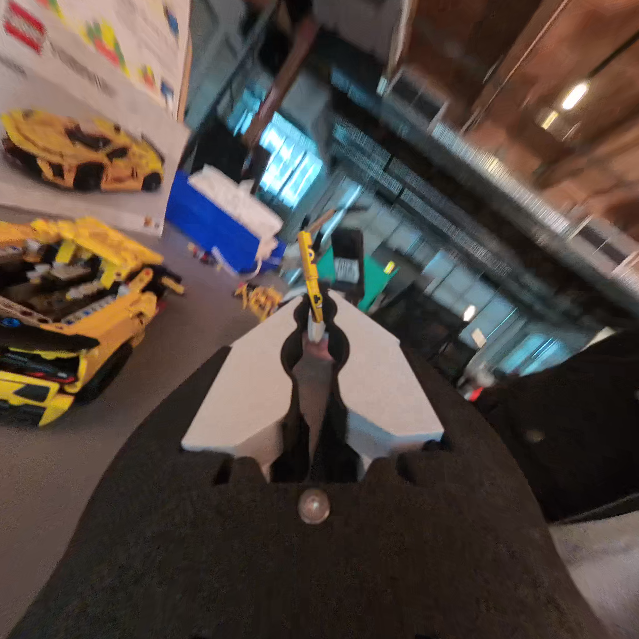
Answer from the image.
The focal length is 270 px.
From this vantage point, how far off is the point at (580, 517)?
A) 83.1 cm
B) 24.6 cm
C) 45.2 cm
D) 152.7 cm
B
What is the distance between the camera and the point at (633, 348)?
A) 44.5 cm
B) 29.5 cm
B
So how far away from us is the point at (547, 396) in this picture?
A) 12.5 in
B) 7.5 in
A
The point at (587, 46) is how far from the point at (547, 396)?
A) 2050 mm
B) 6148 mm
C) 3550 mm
C
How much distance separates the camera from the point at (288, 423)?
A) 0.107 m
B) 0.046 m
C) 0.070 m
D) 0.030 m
C
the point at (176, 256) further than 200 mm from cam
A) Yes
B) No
A
